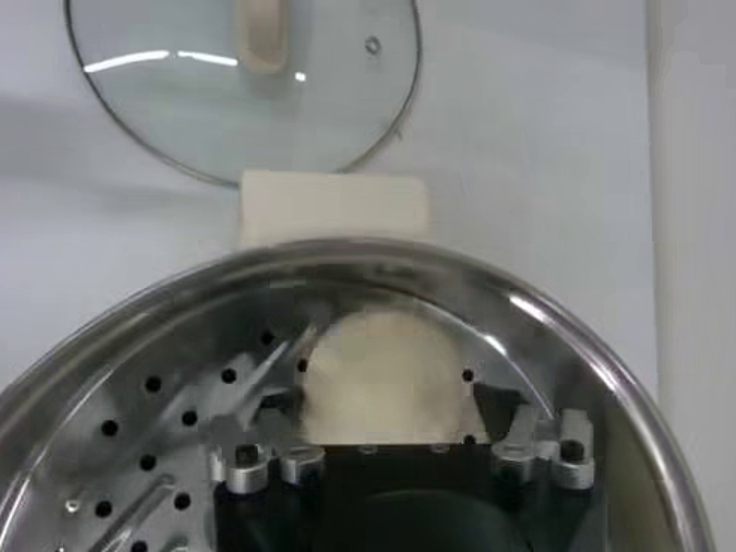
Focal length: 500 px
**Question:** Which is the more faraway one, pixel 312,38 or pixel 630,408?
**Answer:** pixel 312,38

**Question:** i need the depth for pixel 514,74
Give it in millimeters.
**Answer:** 462

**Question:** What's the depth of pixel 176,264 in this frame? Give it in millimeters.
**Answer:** 371

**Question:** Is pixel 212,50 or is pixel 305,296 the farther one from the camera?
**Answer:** pixel 212,50

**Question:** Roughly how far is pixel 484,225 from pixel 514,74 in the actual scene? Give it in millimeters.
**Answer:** 152

